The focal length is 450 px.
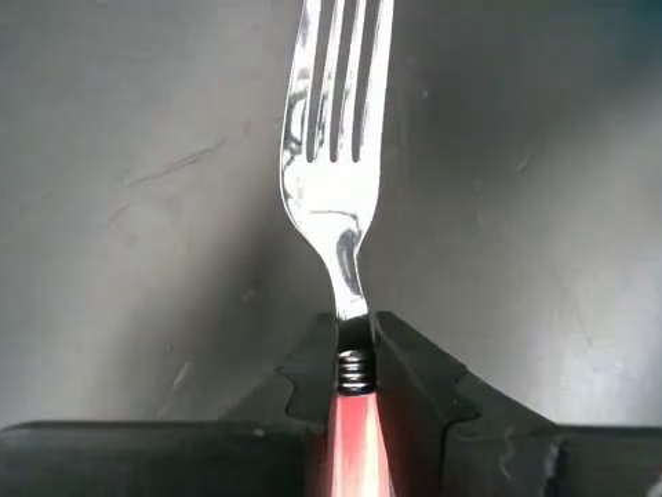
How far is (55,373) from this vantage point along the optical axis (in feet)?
0.54

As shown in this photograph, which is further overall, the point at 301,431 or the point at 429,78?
the point at 429,78

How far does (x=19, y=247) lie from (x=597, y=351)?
0.26 m

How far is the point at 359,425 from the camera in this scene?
0.332 feet

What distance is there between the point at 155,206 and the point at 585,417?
0.22 m

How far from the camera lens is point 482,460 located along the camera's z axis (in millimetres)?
50

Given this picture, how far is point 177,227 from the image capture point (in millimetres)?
177

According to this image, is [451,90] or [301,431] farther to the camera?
[451,90]

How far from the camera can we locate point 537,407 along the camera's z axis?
0.21 metres

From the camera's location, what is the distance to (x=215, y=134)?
0.18 m

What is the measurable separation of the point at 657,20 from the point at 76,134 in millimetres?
286

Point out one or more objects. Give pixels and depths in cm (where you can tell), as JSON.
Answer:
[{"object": "pink-handled fork", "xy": [331, 193]}, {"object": "pink handle", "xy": [357, 449], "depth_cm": 10.1}]

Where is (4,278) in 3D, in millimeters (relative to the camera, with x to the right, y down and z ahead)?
(-123, 11, 161)

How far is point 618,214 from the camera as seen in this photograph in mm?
225

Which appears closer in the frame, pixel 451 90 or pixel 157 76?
pixel 157 76

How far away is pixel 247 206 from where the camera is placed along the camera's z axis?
0.602 ft

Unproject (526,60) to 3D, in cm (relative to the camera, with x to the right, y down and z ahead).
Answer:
(9.3, -9.0, 21.8)
